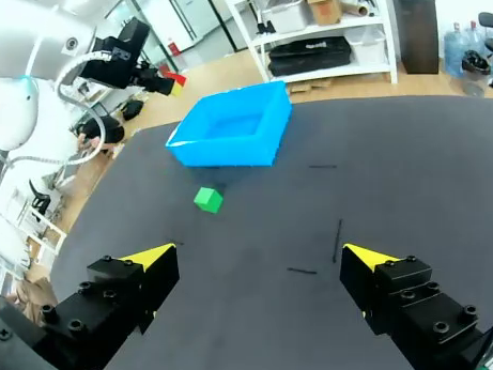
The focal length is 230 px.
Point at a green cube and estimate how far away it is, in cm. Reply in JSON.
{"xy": [209, 199], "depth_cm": 35.5}
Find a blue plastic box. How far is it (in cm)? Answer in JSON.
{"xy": [234, 126], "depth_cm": 51.4}
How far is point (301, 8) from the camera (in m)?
1.300
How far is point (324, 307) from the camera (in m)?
0.215
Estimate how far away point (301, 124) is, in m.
0.437
